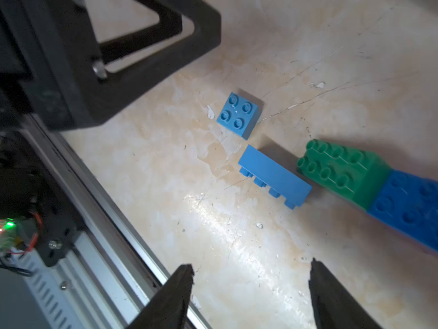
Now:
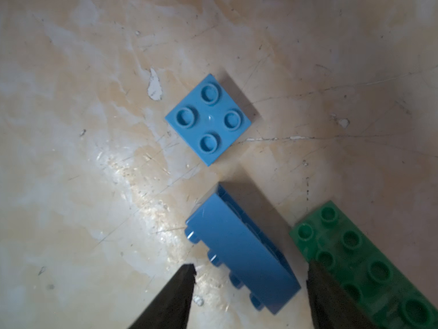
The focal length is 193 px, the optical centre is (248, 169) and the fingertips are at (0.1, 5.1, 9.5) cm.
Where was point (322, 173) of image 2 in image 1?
[317, 121]
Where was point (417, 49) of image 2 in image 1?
[358, 18]
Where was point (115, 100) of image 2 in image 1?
[195, 126]
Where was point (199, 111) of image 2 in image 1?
[230, 110]
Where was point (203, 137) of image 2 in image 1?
[234, 121]
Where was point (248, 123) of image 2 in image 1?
[256, 106]
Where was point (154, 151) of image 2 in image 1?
[217, 144]
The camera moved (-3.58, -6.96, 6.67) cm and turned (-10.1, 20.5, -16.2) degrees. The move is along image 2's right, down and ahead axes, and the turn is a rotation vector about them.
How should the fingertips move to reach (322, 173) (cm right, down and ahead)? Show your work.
Same point in image 1: (317, 121)
Lens distortion: small, but non-square pixels can throw off triangulation
Estimated depth ≈ 12.8 cm
Right of the camera = (x − centre x) × depth / focal length = (322 − 248) × 12.8 / 193 = 4.9 cm
Down from the camera = (y − centre y) × depth / focal length = (173 − 169) × 12.8 / 193 = 0.3 cm
From the fingertips = (right, down, depth) − fingertips = (4.9, 0.3, 12.8) − (0.1, 5.1, 9.5) = (4.8, -4.8, 3.3) cm
Between the fingers? no
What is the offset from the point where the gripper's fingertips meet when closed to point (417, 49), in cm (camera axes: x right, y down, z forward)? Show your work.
Same point in image 1: (358, 18)
Lens distortion: small
With the camera's turn undone = (358, 18) rotated by (10.1, -20.5, 16.2) degrees = (328, 16)
Shift in x = 328 − 417 = -89 px
Pixels from centre = 328 − 248 = 80 px
Depth = (focal length × move right − pixels from centre × move ahead) / shift = (193 × (-3.58) − 80 × 6.67) / (-89) = (-690.94 − 533.6) / (-89) = -1224.54 / (-89) = 13.8 cm
Right of the camera ≈ 12.1 cm
Down from the camera ≈ -8.0 cm
From the fingertips = (right, down, depth) − fingertips = (12.1, -8.0, 13.8) − (0.1, 5.1, 9.5) = (12.0, -13.1, 4.3) cm
Between the fingers? no
